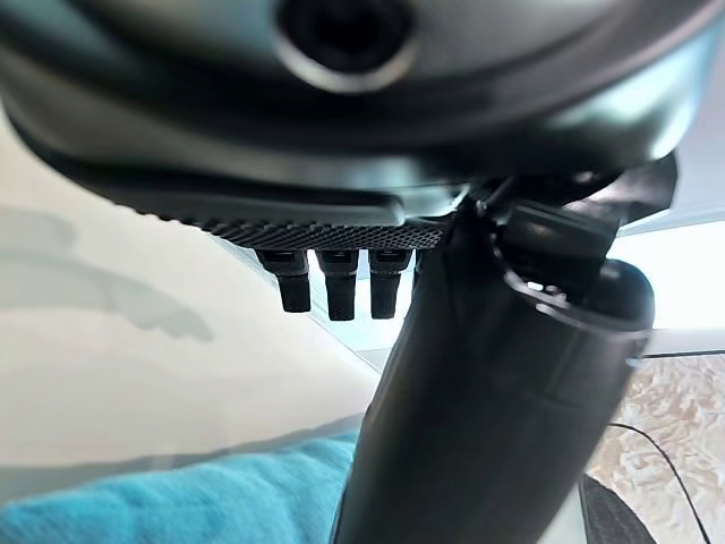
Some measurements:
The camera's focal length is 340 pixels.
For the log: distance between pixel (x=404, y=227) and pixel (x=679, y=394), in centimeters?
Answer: ~92.2 centimeters.
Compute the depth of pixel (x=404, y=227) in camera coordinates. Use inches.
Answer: ~3.5 inches.
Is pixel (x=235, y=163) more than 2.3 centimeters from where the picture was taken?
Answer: Yes.
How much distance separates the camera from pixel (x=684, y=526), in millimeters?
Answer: ~649 millimeters.
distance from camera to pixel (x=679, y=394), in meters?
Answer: ~0.723 meters.
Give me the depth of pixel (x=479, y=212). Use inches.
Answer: ~2.5 inches.
